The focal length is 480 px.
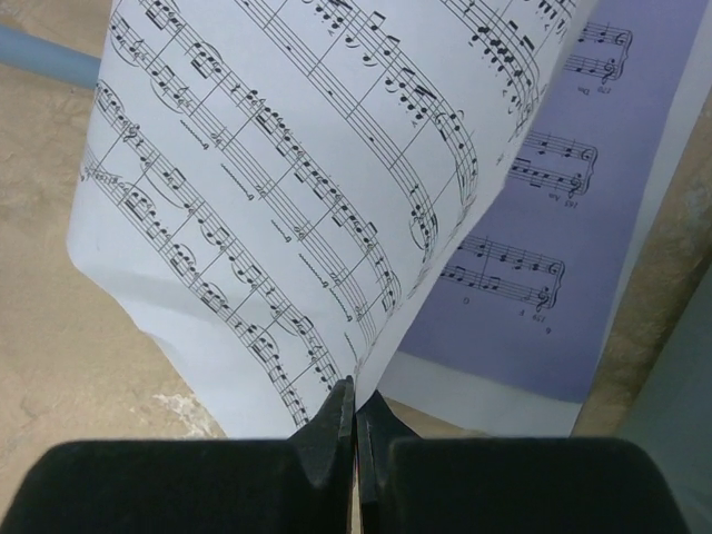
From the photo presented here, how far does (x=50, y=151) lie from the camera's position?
24.5 cm

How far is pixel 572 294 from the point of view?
212 mm

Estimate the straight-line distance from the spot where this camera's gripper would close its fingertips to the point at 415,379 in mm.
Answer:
82

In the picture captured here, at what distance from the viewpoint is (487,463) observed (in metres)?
0.03

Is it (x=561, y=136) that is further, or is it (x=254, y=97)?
(x=561, y=136)

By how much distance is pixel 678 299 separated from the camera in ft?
0.68

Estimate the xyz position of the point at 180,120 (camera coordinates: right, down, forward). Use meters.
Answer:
(-0.063, -0.052, 0.174)

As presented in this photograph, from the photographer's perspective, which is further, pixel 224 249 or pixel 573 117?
pixel 573 117

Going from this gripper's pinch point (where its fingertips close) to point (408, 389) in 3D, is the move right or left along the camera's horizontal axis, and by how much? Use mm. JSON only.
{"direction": "right", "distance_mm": 25}

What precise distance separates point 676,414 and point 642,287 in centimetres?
6.5

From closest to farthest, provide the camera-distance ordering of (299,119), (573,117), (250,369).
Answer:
1. (299,119)
2. (250,369)
3. (573,117)

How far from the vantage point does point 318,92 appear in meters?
0.16

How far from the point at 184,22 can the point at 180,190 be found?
0.06 m

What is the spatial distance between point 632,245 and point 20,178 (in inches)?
11.70

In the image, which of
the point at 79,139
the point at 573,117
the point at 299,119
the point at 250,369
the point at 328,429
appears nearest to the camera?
the point at 328,429

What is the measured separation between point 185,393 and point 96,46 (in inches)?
7.01

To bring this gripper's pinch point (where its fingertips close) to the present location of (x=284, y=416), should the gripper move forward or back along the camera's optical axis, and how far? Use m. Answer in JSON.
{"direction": "forward", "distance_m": 0.044}

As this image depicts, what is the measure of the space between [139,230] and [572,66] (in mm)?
195

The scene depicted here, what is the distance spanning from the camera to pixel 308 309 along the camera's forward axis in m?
0.18

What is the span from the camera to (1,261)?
24.9cm

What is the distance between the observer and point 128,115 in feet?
0.58

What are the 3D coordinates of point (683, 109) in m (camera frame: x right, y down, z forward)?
(0.142, -0.068, 0.206)

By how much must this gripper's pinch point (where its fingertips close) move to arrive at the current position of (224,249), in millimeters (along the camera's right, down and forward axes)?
(-48, -44, 34)

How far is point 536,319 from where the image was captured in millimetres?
214

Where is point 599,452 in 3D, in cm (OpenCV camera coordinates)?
(1.7, 1.3, 3.3)

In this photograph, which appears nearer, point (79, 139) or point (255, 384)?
point (255, 384)
